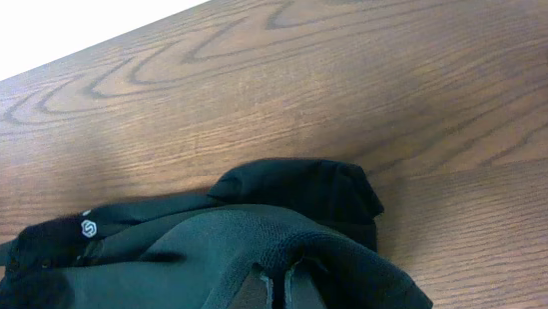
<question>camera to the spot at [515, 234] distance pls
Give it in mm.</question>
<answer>Approx. 273 millimeters.</answer>
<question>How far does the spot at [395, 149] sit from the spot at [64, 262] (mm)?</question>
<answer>Approx. 417 millimeters.</answer>
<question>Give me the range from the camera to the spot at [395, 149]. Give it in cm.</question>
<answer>Approx. 33.6 centimeters.</answer>
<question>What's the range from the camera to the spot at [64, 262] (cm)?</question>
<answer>Approx. 40.0 centimeters.</answer>
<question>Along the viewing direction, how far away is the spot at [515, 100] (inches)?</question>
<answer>Approx. 12.3 inches.</answer>
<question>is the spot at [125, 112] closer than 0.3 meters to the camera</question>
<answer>Nope.</answer>
